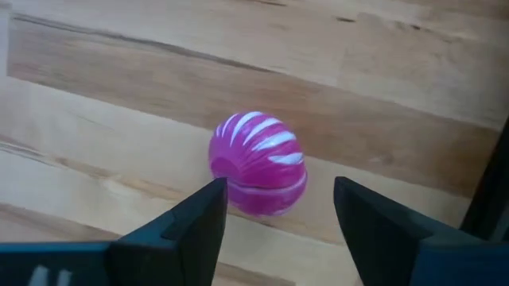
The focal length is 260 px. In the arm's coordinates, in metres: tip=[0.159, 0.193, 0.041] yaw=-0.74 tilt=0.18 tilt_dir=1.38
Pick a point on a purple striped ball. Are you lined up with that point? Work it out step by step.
Purple striped ball: pixel (258, 162)
Spot straight below the gripper: (284, 182)
Gap right in the picture ≈ -0.012 m
Gap up in the picture ≈ 0.009 m
Picture right, in the arm's axes = (cos(yaw), sin(yaw)) = (cos(-0.74), sin(-0.74)) = (0.738, -0.674)
Picture up, in the arm's axes = (-sin(yaw), cos(yaw)) = (0.674, 0.738)
Move = gap right × picture right + gap up × picture up = -0.012 × (0.738, -0.674) + 0.009 × (0.674, 0.738) = (-0.003, 0.015) m
Goal = tip + move = (0.159, 0.193) + (-0.003, 0.015) = (0.156, 0.208) m
Distance to move = √((-0.003)² + 0.015²) = 0.015 m
Lined up (within 0.02 m)? 0.015 < 0.02, so yes
